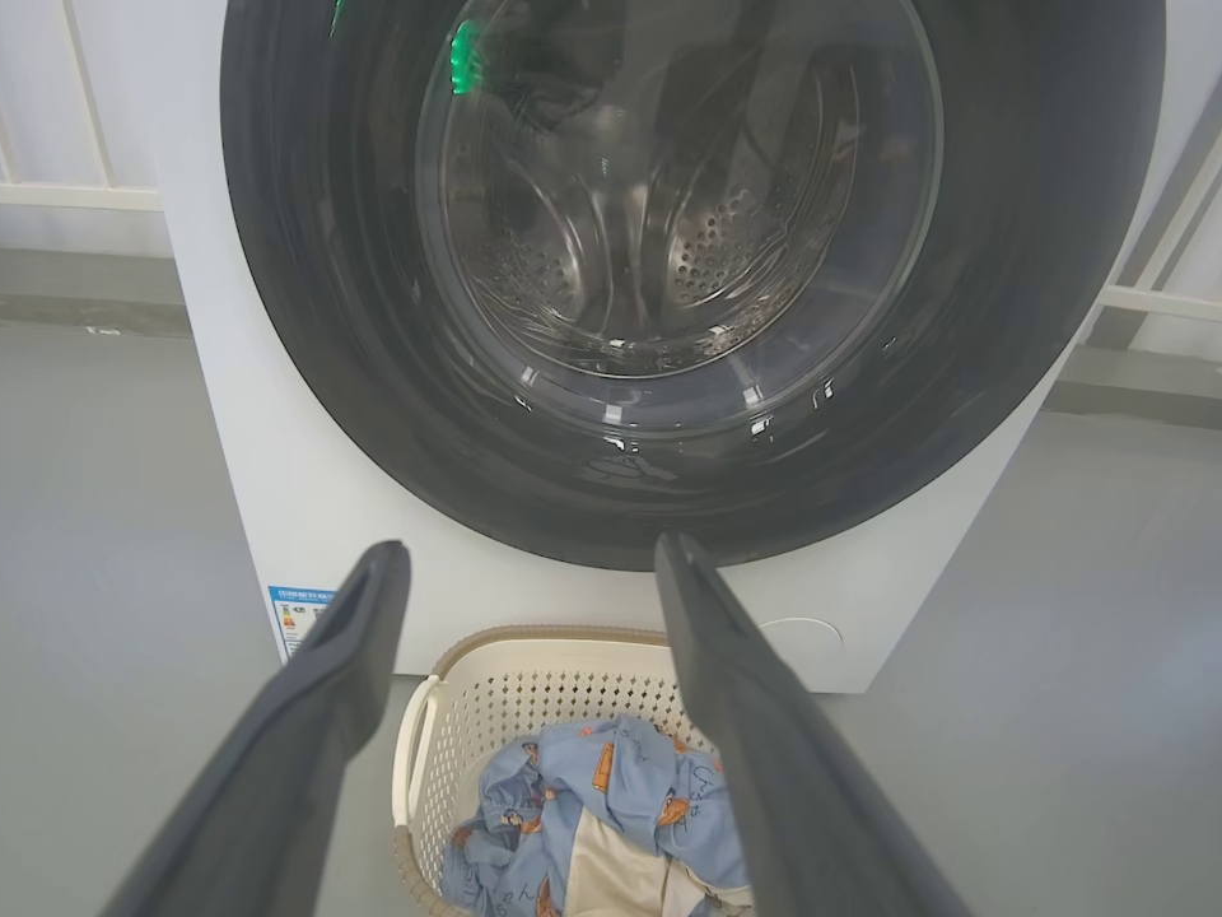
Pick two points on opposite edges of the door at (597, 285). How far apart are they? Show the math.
Real span ≈ 46.5 cm
Edge pixels: (256, 285), (1099, 285)
Span in the image = 1099 − 256 = 843 px
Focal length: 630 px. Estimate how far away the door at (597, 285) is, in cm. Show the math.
Depth = focal length × real span / span in the image = 630 × 46.5 / 843 = 34.8 cm
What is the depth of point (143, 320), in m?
1.06
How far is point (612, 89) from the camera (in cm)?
36.7
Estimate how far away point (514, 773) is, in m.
0.48
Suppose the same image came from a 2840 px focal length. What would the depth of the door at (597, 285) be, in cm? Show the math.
Depth = focal length × real span / span in the image = 2840 × 46.5 / 843 = 156.7 cm
